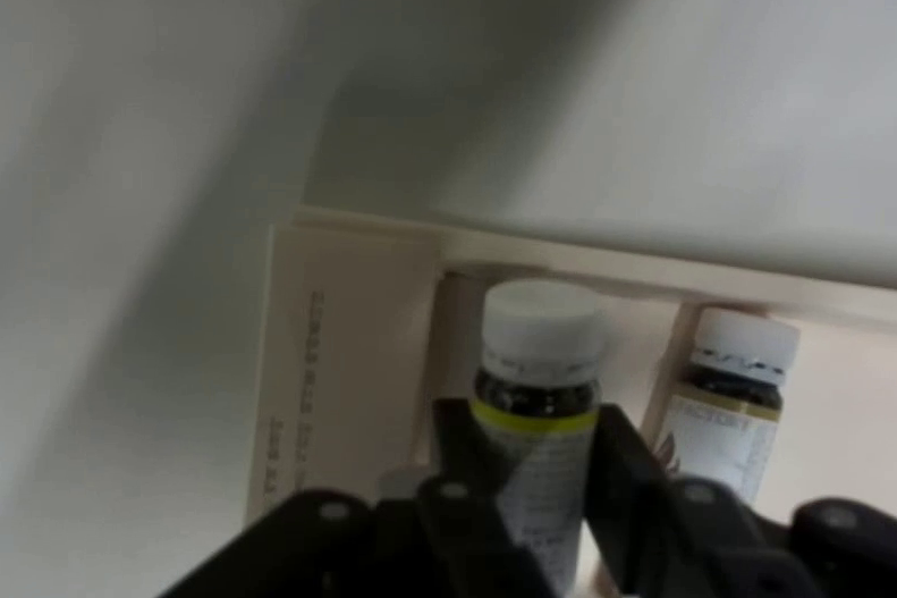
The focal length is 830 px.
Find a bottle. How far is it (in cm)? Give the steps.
Pixel: (543, 453)
Opposite edges: (487, 434), (590, 448)
Span in the image = √((590 − 487)² + (448 − 434)²) = 104 px
Actual span ≈ 1.9 cm
Distance = focal length × actual span ÷ span in the image = 830 × 1.9 ÷ 104 = 15.2 cm
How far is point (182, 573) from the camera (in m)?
0.207
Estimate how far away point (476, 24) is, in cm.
19.8
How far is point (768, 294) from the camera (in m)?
0.210
